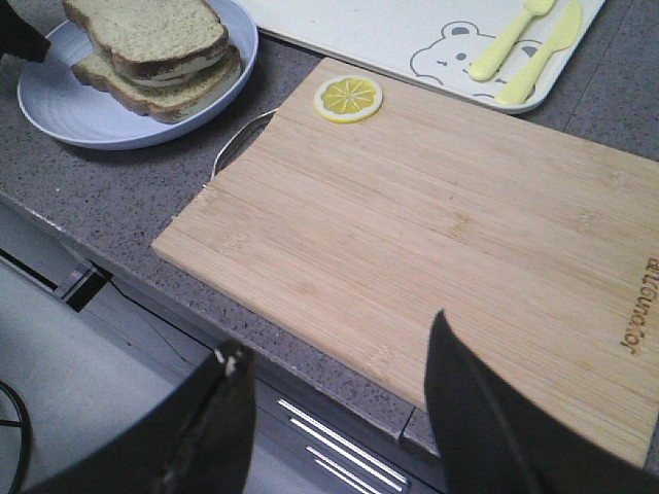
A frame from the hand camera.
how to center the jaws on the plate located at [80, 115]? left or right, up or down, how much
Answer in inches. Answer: Roughly 9.2 inches left and 0.3 inches up.
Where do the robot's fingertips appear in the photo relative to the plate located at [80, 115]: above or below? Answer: In the photo, the robot's fingertips are below the plate located at [80, 115].
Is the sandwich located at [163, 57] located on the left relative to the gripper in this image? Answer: Yep.
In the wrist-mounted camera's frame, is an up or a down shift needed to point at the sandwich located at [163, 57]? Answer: Head up to aim at the sandwich located at [163, 57].
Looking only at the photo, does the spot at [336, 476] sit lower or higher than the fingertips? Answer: The spot at [336, 476] is lower in the photo.
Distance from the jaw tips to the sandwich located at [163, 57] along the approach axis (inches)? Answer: It's 13.5 inches.
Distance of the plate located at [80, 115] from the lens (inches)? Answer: The camera is 18.6 inches from the plate located at [80, 115].
